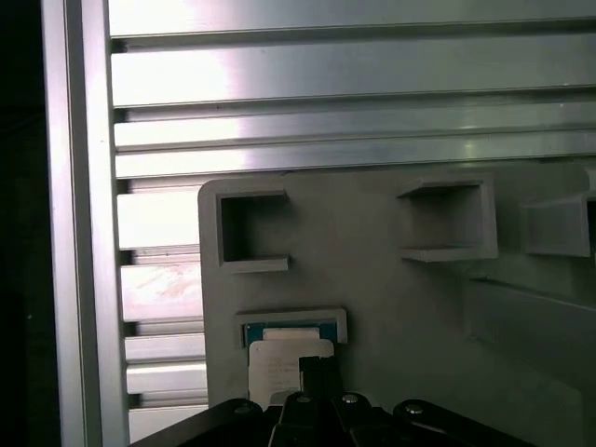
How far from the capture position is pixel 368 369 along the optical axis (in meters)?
0.200

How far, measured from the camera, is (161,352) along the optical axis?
0.205 meters

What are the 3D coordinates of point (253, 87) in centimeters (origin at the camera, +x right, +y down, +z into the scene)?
(-2.4, -7.9, 20.8)

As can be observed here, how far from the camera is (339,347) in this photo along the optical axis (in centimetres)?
20.0

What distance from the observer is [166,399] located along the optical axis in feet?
0.672

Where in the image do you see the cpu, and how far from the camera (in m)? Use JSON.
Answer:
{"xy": [274, 358], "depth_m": 0.183}

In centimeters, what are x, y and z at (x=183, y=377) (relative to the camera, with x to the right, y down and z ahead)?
(-6.2, 8.4, 20.5)

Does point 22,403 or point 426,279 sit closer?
point 426,279

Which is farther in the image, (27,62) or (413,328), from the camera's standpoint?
(27,62)

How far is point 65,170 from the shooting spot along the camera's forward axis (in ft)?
0.669

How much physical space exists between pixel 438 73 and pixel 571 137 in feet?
0.282

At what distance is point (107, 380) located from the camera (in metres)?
0.203

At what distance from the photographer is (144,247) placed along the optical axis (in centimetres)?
20.6

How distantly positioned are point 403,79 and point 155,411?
0.762 ft

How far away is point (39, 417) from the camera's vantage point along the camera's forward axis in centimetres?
102.4

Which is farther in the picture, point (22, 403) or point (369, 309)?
point (22, 403)

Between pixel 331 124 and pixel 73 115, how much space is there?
5.71 inches

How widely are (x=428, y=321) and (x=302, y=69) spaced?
0.516ft
